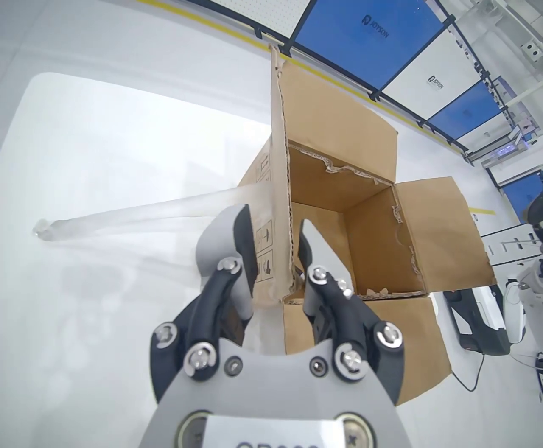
nearer the camera? the spot at <343, 50> or the spot at <438, 297>
Between the spot at <343, 50> and the spot at <438, 297>, the one closer to the camera is the spot at <438, 297>.
Say which is more distant from the camera: the spot at <346, 75> or the spot at <175, 421>.
Of the pair the spot at <346, 75> and the spot at <175, 421>, the one farther out is the spot at <346, 75>.
How far would I have to move to get from the spot at <343, 50> to the spot at <175, 421> in a straight line, in mm?
The spot at <343, 50> and the spot at <175, 421> sit about 2900 mm from each other.
Could you estimate how far the spot at <216, 163> is from the camera, in mm?
The camera is separated from the spot at <216, 163> by 425 mm.
What's the camera's distance to the spot at <186, 421>, in mm?
In this image, the depth of the spot at <186, 421> is roughly 50 mm.
